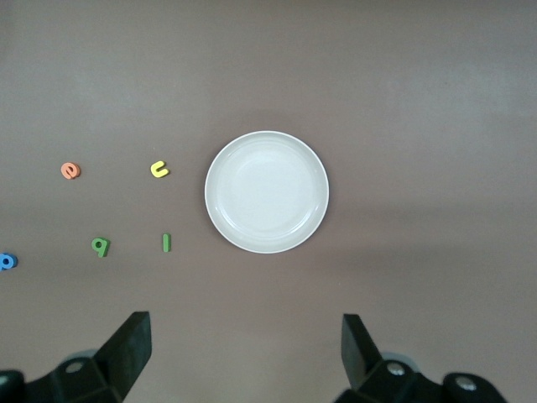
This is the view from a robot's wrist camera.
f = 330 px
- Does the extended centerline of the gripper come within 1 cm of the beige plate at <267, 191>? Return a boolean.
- False
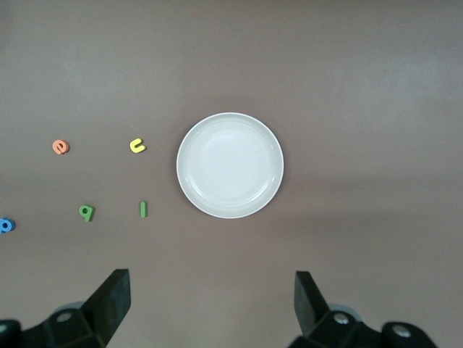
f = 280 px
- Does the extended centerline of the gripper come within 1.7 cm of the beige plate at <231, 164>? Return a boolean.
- False
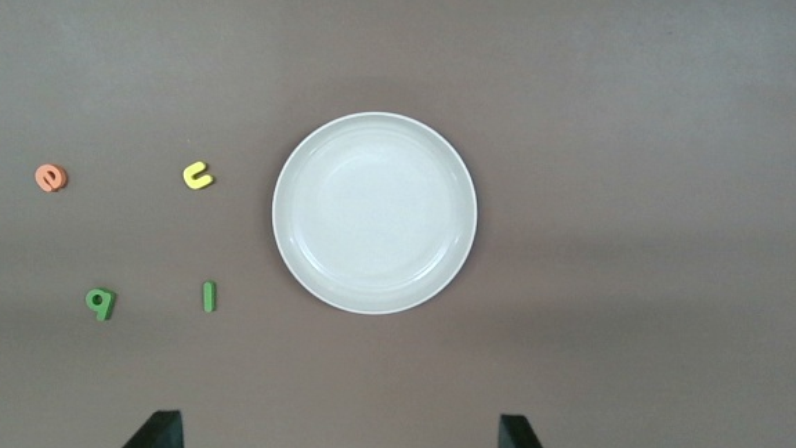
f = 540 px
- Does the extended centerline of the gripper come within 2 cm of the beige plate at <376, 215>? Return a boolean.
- False
